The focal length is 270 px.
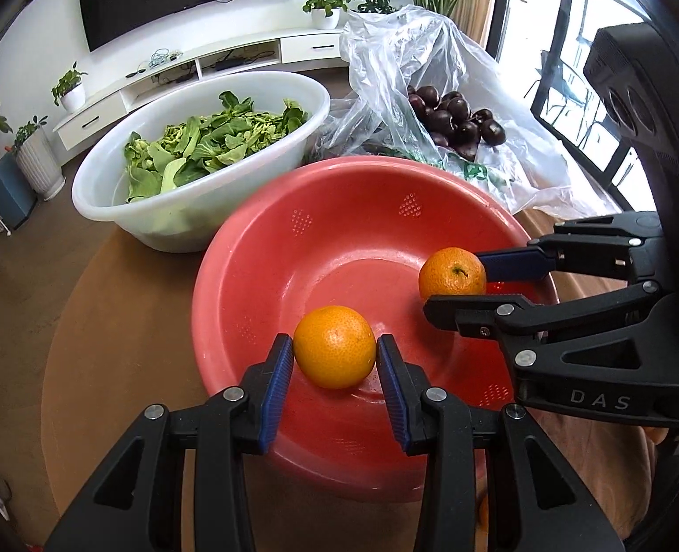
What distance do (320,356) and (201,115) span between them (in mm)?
292

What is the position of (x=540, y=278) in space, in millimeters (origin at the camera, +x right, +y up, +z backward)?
(111, -2, -120)

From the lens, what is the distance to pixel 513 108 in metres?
0.222

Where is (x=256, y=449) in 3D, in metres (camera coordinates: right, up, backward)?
(-0.023, -0.049, -0.062)

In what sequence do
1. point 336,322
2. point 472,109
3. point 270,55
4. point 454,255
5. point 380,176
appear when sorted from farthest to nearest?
point 270,55, point 472,109, point 380,176, point 454,255, point 336,322

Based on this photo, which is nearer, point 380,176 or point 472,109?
point 380,176

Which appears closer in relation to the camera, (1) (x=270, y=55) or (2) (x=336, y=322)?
(2) (x=336, y=322)

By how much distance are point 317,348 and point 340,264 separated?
0.089 meters

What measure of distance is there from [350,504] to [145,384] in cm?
15.1

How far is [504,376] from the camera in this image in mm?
124

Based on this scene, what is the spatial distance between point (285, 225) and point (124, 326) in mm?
152

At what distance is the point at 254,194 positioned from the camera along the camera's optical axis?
153 mm

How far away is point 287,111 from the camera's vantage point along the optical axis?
7.90 inches

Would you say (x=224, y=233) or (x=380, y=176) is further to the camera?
(x=380, y=176)

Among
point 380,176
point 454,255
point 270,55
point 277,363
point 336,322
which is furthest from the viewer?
point 270,55

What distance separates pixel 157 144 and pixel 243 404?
24.9 centimetres

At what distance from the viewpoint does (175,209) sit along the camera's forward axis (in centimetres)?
13.1

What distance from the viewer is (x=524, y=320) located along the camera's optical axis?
0.270 ft

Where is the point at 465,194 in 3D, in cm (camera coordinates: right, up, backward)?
(8.4, 5.4, -16.1)

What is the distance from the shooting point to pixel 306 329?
11.7 cm

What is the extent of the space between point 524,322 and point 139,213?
18.4cm

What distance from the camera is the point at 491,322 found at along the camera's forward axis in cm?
10.0

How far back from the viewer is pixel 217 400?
0.229 ft
